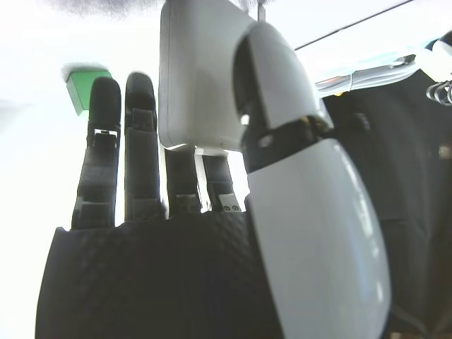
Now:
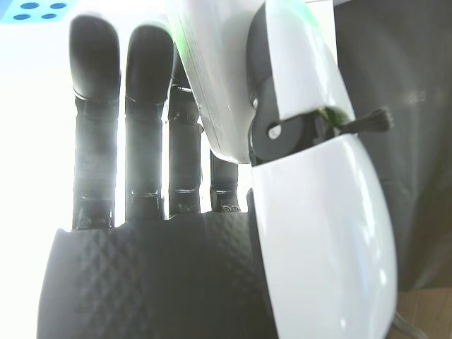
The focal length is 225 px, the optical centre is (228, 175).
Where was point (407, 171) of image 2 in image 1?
[420, 213]
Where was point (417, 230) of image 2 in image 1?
[433, 271]
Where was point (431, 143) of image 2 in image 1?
[440, 189]
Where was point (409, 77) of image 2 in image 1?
[417, 133]
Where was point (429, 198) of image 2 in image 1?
[443, 240]
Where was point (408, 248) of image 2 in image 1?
[426, 289]
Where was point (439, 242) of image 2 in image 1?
out of view
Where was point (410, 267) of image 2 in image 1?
[429, 310]
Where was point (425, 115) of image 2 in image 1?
[433, 165]
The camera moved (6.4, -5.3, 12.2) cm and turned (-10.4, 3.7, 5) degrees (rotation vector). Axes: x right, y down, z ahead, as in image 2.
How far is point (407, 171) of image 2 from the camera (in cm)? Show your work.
Match in image 1: (420, 213)
Lens distortion: too large to triangulate
Depth: about 66.8 cm
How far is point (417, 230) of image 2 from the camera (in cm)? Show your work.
Match in image 1: (433, 271)
Lens distortion: too large to triangulate
Depth: about 72.9 cm
